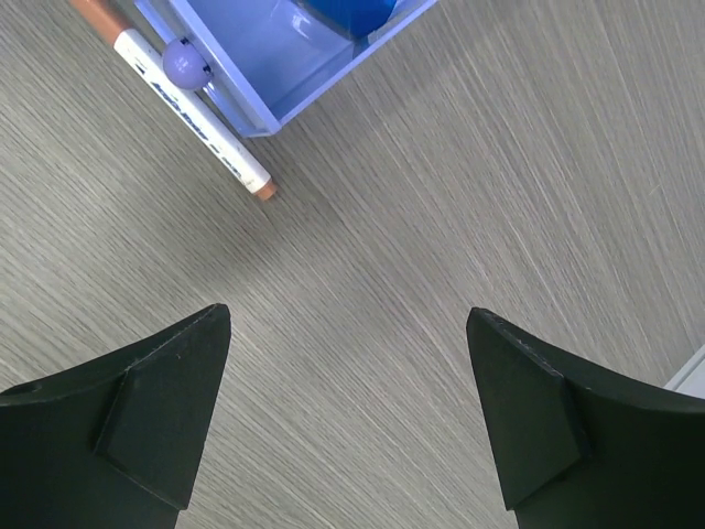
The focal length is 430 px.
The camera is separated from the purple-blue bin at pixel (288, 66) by 21.4 centimetres.
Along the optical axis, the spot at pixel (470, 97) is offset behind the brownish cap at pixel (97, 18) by 7.9 centimetres.
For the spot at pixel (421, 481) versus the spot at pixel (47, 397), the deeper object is the spot at pixel (421, 481).
